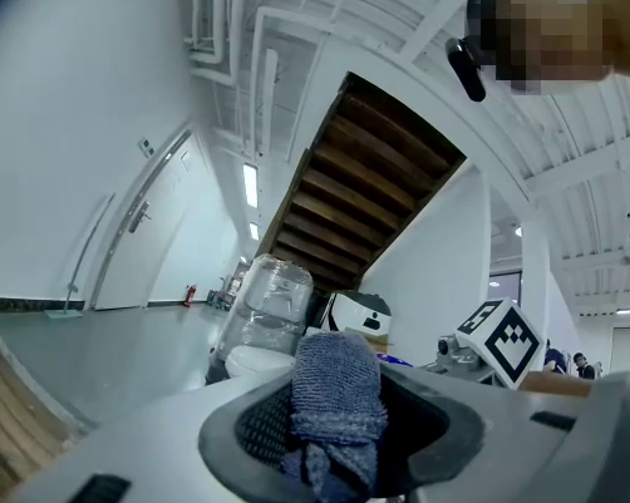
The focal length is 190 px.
In this picture, how far from the camera is the spot at <462, 176>? Roughly is fine. 153 centimetres.
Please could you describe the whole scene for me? This is a wide-angle view of a bright indoor space with white walls, exposed ceiling pipes and the underside of a brown staircase. A bluish-grey cloth sits in the foreground, with a plastic-wrapped chair-like object and a cube bearing black-and-white markers behind it. A door is on the left, and people are visible in the distance on the right.
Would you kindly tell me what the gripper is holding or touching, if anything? A bluish-grey textured cloth is at the gripper's opening, though it is not clear whether it is firmly gripped.
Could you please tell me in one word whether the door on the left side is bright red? White
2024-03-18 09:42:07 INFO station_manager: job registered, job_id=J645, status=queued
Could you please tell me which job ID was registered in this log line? The job ID is J645.
Seen from the camera, which is farther off, the spot at <475, 185> or the bunched dark blue cloth at <336, 412>? The spot at <475, 185>.
